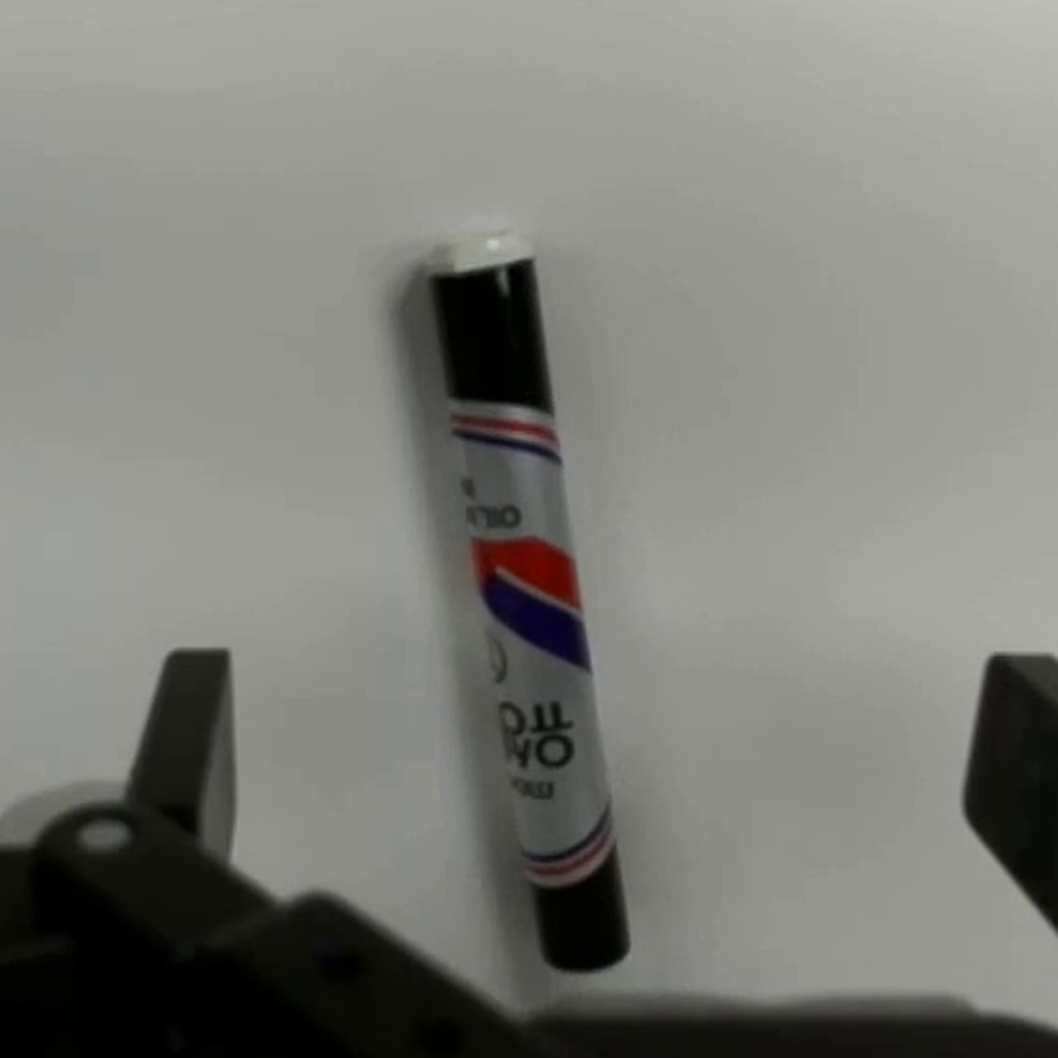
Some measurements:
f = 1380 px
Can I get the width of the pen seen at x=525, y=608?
Approximately 0.6 inches.

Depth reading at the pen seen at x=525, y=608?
The pen seen at x=525, y=608 sits about 8.3 inches away.

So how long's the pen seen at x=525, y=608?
I make the pen seen at x=525, y=608 about 4.7 inches.

